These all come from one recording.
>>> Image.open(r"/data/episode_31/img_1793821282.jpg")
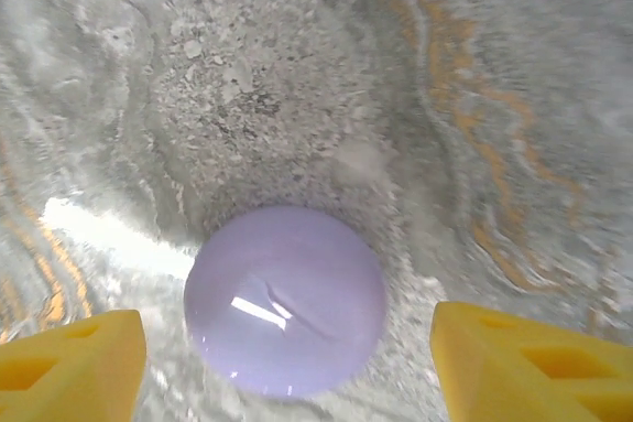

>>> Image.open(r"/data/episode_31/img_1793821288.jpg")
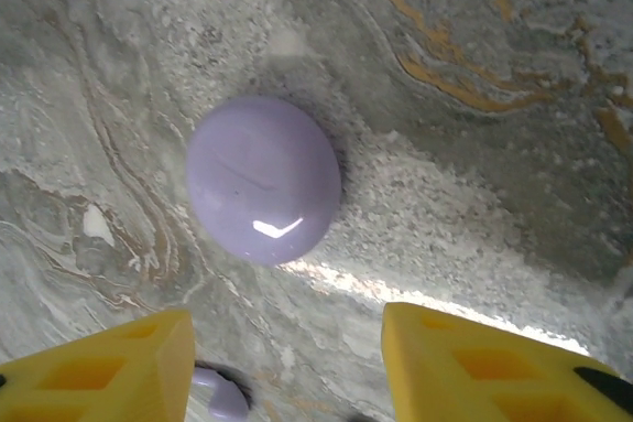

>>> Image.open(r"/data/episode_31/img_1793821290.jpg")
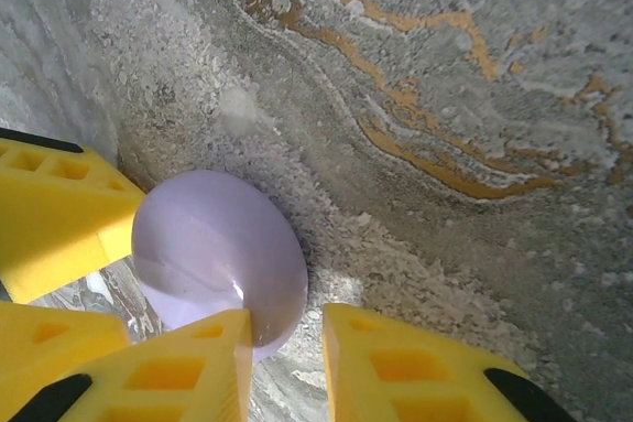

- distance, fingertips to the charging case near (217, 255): 2.2 cm
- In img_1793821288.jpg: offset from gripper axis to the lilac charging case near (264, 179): left 0.5 cm, up 2.0 cm
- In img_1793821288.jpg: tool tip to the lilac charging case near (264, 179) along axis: 3.1 cm
